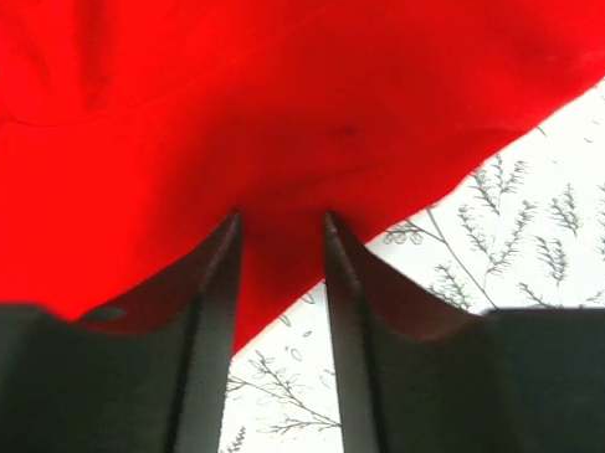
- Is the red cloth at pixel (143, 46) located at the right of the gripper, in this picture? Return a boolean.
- False
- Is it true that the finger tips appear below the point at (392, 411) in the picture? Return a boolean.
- False.
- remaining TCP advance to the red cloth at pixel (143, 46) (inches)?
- The red cloth at pixel (143, 46): 1.1in.
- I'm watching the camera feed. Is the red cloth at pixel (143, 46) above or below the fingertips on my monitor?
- The red cloth at pixel (143, 46) appears above the fingertips in the 2D image.
